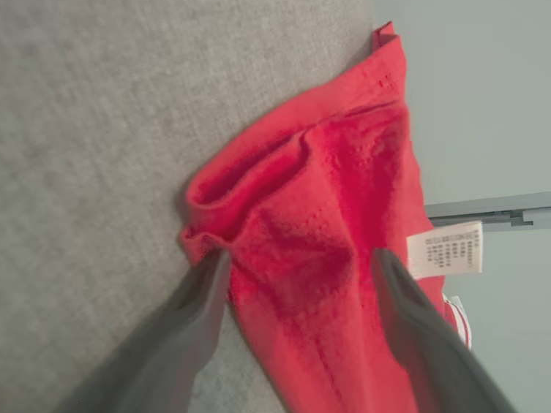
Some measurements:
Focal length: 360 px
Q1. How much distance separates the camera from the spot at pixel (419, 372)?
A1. 7.0 centimeters

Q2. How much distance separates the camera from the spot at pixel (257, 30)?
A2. 11.1 centimeters

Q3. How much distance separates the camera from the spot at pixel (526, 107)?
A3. 49.8 centimeters

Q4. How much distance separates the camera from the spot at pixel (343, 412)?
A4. 11.0 centimeters

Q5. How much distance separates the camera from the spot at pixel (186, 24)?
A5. 8.9 centimeters

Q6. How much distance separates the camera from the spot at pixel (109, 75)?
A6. 7.3 centimeters

